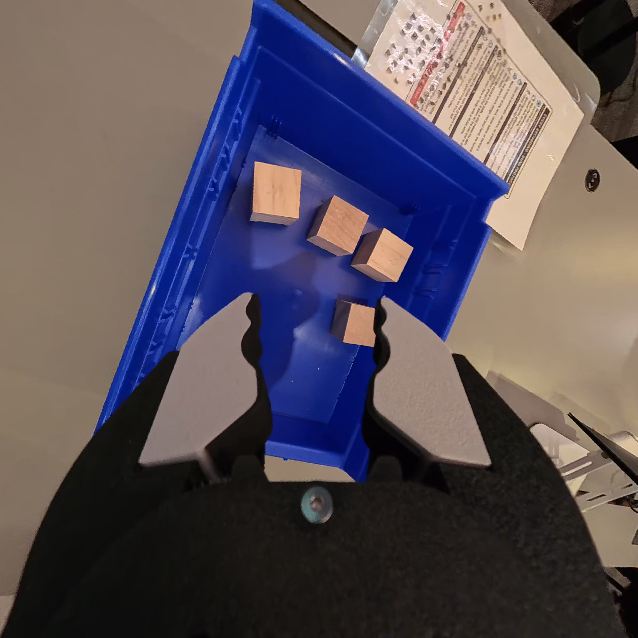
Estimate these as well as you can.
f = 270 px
### How far back from the lens is the counter at (86, 172)? I need it in mm.
214 millimeters.

### Give me the depth of the surface at (498, 52). I need it in mm.
304 millimeters.

### Need to know if the surface at (24, 171) is further from the camera than the surface at (390, 223).
No.

### Give me the depth of the surface at (555, 416). I need it in mm.
497 millimeters.

### Now find how far the counter at (86, 172) is from the surface at (555, 416). I need it in mm.
748 millimeters.

### Say the depth of the surface at (43, 214). I need it in mm.
211 millimeters.

### what is distance of the surface at (626, 120) to the camera
I need it in mm.
1359 millimeters.

